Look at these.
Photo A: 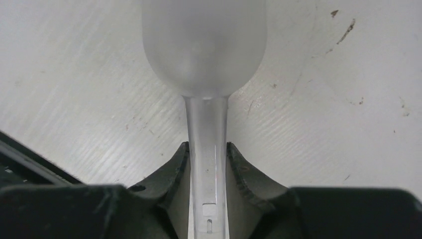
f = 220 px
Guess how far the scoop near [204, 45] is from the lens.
136 mm
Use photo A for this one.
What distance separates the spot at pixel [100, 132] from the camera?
169 mm
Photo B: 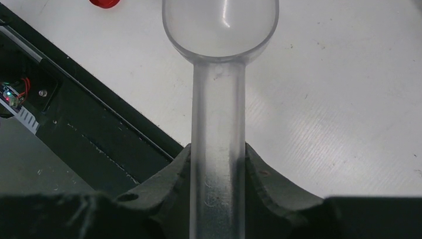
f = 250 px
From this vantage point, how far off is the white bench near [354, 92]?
332 mm
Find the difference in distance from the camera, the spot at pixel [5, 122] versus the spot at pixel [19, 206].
477 mm
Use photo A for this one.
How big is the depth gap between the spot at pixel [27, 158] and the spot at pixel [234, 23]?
45 mm
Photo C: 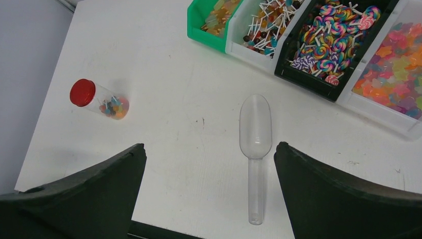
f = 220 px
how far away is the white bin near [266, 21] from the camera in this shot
474 mm
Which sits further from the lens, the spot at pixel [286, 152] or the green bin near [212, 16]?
the green bin near [212, 16]
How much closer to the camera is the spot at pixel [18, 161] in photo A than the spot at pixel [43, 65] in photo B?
300 mm
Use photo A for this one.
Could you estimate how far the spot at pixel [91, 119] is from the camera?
165 mm
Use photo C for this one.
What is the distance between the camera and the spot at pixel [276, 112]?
437 mm
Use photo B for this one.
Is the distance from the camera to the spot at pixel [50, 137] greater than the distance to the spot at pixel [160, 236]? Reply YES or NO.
YES
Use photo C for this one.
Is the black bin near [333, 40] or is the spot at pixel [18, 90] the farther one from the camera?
the spot at pixel [18, 90]
